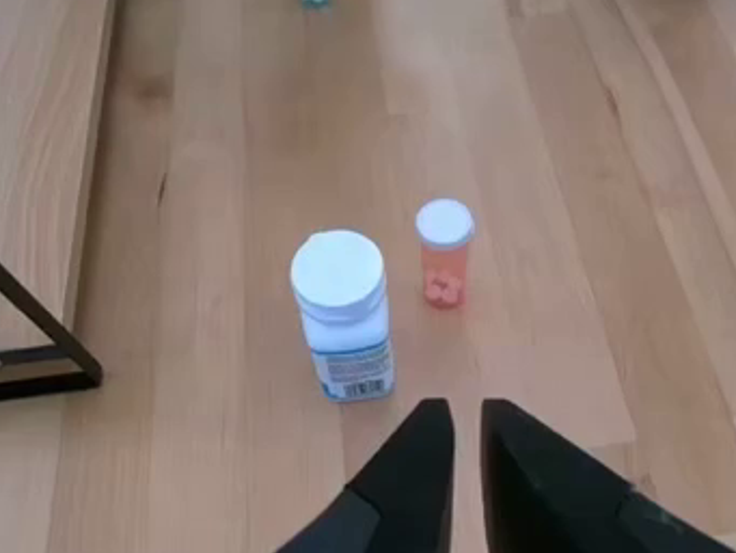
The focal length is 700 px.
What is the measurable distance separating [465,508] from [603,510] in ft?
0.857

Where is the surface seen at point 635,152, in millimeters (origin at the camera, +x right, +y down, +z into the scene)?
(164, -76, 425)

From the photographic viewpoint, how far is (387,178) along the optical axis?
1.410 ft

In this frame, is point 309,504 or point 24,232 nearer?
point 309,504

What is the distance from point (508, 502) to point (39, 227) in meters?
0.347

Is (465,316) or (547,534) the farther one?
(465,316)

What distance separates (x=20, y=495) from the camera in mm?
337

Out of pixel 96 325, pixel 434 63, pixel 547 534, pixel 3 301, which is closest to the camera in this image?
pixel 547 534

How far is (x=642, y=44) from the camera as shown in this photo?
479mm

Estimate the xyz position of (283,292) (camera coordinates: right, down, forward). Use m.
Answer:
(-0.046, 0.009, 0.390)

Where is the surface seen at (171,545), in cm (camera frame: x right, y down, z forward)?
(-9.0, 12.3, 31.7)

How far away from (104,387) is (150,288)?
0.062 m

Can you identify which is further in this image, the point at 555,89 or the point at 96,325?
the point at 555,89

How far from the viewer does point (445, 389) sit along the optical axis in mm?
348

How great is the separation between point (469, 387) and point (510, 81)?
22.6cm

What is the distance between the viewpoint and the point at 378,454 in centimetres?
8.4

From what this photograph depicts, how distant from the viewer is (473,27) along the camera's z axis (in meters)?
0.503

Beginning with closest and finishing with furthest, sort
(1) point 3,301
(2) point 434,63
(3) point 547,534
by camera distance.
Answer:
(3) point 547,534
(1) point 3,301
(2) point 434,63

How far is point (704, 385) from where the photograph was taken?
13.26 inches

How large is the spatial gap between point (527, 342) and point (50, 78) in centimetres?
32.8

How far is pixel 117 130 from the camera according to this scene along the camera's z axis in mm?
474

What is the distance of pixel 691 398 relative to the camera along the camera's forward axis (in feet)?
1.095

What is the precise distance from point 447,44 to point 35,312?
325 millimetres
